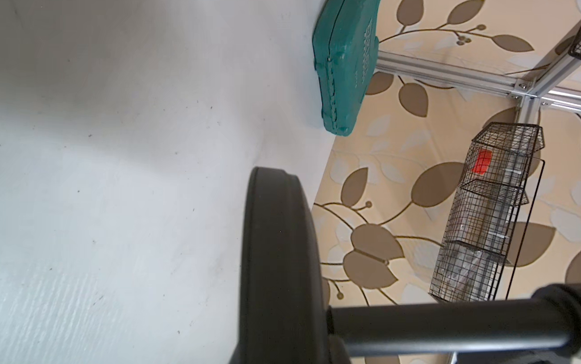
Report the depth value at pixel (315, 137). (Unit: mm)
~579 millimeters.

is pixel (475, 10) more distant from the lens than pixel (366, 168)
No.

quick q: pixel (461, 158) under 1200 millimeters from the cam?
Yes.

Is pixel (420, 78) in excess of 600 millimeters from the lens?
Yes.

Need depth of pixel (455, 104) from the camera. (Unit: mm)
~768 millimeters.

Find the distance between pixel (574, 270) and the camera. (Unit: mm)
~646 millimeters.

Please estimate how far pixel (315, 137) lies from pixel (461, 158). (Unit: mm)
~413 millimeters.

